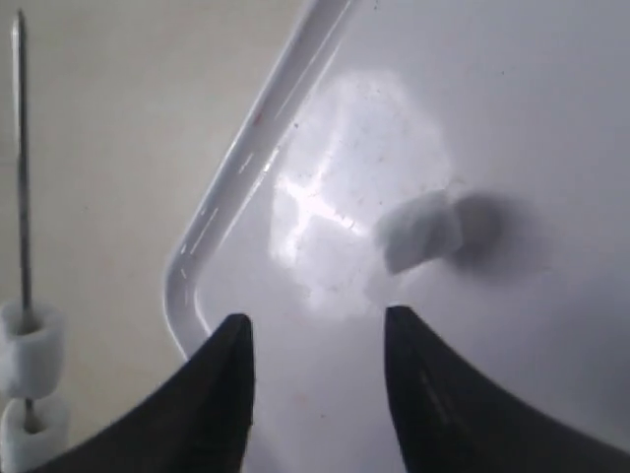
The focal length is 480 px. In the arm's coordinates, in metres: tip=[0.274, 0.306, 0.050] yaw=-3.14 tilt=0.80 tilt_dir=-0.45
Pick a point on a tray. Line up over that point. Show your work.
Tray: at (490, 102)
Spot straight below the gripper: (437, 311)
Gap right in the picture ≈ 0.015 m
Gap up in the picture ≈ 0.069 m
Picture right, in the arm's axes = (cos(yaw), sin(yaw)) = (cos(-3.14), sin(-3.14)) = (-1.000, -0.002)
Picture up, in the arm's axes = (-sin(yaw), cos(yaw)) = (0.002, -1.000)
Move = gap right × picture right + gap up × picture up = 0.015 × (-1.000, -0.002) + 0.069 × (0.002, -1.000) = (-0.015, -0.069) m
Goal = tip + move = (0.274, 0.306) + (-0.015, -0.069) = (0.259, 0.237) m
Distance to move = √((-0.015)² + (-0.069)²) = 0.071 m
Lined up already (within 0.02 m)? 0.071 ≥ 0.02, so no
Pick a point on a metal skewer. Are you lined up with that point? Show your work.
Metal skewer: at (18, 33)
Spot straight below the gripper: (437, 311)
Gap right in the picture ≈ -0.404 m
Gap up in the picture ≈ 0.174 m
Picture right, in the arm's axes = (cos(yaw), sin(yaw)) = (cos(-3.14), sin(-3.14)) = (-1.000, -0.002)
Picture up, in the arm's axes = (-sin(yaw), cos(yaw)) = (0.002, -1.000)
Move = gap right × picture right + gap up × picture up = -0.404 × (-1.000, -0.002) + 0.174 × (0.002, -1.000) = (0.404, -0.173) m
Goal = tip + move = (0.274, 0.306) + (0.404, -0.173) = (0.678, 0.133) m
Distance to move = √(0.404² + (-0.173)²) = 0.439 m
Lined up (within 0.02 m)? 0.439 ≥ 0.02, so no
